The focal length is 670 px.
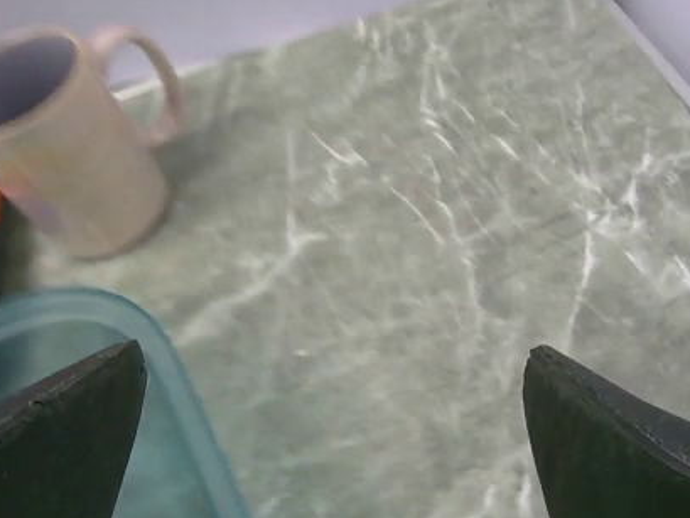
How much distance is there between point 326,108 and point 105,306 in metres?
0.226

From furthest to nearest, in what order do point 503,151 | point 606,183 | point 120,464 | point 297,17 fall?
point 297,17 → point 503,151 → point 606,183 → point 120,464

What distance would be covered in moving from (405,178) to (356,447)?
174 millimetres

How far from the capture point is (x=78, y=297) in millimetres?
312

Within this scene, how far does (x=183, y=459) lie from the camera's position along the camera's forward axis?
340 millimetres

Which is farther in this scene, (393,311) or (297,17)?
(297,17)

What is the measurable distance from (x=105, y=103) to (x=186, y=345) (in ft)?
0.469

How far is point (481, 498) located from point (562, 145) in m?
0.220

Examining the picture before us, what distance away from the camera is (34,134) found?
34.5 cm

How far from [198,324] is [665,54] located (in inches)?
14.95

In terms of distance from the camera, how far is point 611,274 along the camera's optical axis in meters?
0.350

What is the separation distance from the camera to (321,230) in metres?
0.407

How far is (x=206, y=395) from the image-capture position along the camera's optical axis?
1.176 feet

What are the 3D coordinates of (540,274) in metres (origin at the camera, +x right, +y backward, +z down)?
(0.106, -0.359, 0.008)

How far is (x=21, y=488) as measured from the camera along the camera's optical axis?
0.096 meters

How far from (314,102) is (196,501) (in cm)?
28.0

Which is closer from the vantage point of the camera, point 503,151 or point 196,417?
point 196,417

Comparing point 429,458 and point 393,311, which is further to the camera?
point 393,311

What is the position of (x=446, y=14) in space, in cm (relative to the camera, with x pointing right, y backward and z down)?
(7.6, -49.9, -18.3)

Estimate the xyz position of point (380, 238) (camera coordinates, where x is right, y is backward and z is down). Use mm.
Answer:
(21, -394, -12)

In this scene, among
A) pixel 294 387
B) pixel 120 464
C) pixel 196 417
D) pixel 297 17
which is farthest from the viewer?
pixel 297 17

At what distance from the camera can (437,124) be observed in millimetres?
438

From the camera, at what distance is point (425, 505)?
0.991 feet
